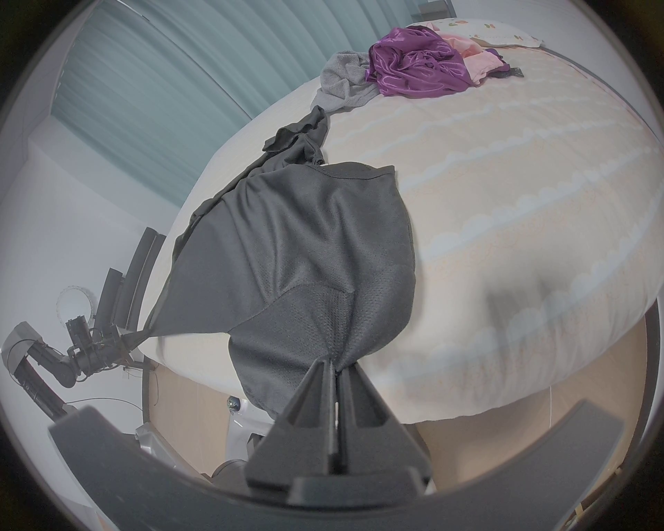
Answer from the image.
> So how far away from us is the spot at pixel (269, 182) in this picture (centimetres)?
24
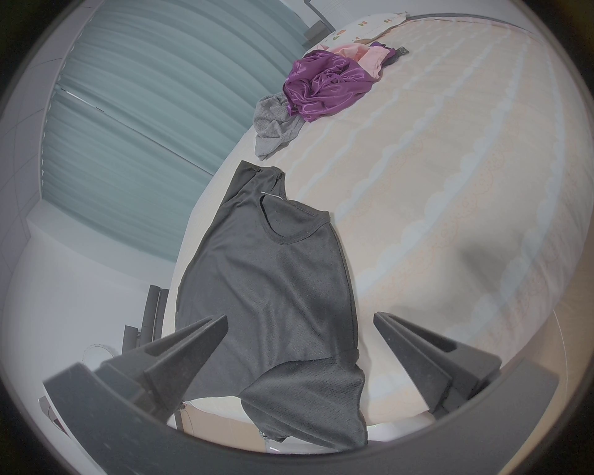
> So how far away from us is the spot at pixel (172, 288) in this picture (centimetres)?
75
